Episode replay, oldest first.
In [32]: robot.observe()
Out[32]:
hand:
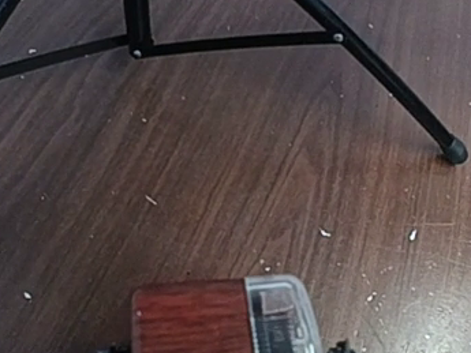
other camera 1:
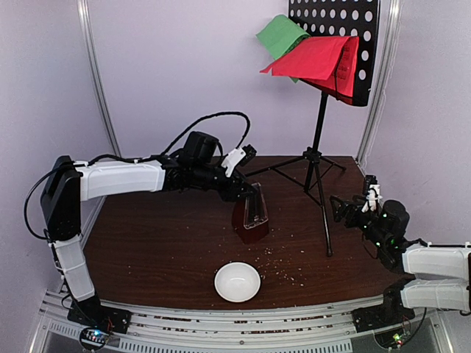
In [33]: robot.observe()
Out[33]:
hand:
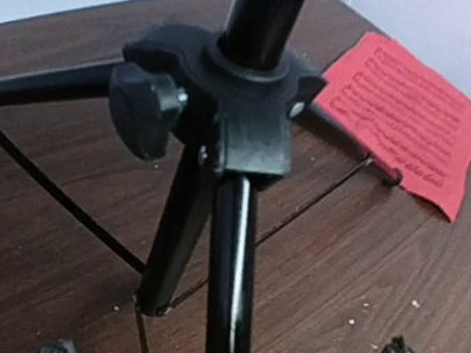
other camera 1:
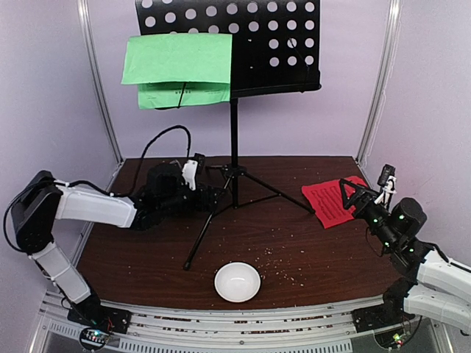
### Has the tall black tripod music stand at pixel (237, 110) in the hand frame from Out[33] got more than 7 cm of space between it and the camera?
Yes

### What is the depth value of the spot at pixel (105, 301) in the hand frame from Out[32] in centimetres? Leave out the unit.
28.0

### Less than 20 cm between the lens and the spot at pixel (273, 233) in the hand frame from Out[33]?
No

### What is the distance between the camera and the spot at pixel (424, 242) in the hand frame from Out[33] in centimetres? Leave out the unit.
39.6

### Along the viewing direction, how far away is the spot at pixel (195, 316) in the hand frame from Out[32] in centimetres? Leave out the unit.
8.8

